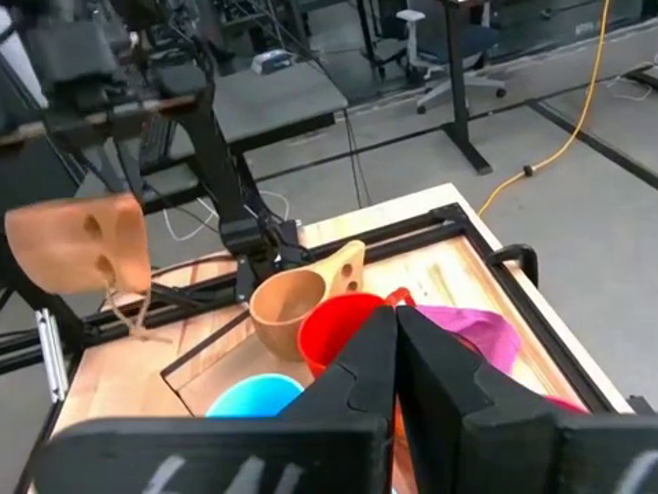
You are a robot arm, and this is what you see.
### Is the surface at column 148, row 144 further back in the scene than the surface at column 432, row 126? Answer in JSON.
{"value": false}

### I'm trying to tell which is farther from the camera, the surface at column 302, row 165 or the surface at column 570, row 275. Answer in JSON.
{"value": "surface at column 302, row 165"}

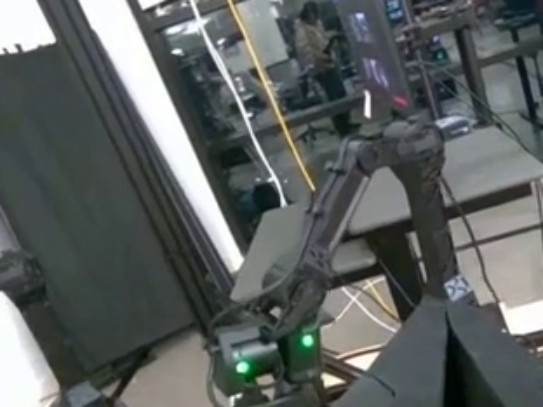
### Is the surface at column 169, row 362 further back in the scene than the surface at column 300, row 18? Answer in JSON.
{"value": false}

### I'm trying to tell which is farther from the camera, the surface at column 225, row 256 or the surface at column 0, row 200. Answer in JSON.
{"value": "surface at column 225, row 256"}

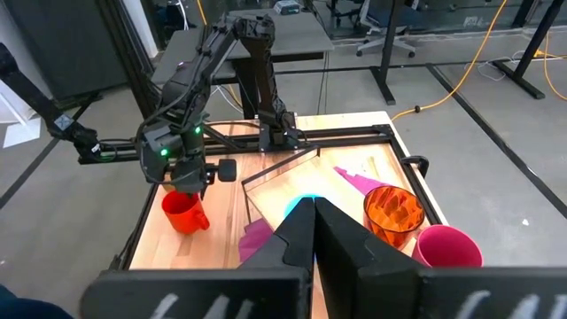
### Is the surface at column 554, row 229 further back in the scene than the surface at column 189, row 14? Answer in JSON.
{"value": false}

### I'm trying to tell which is farther from the camera, the surface at column 291, row 70 or the surface at column 260, row 76. Answer in JSON.
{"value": "surface at column 291, row 70"}

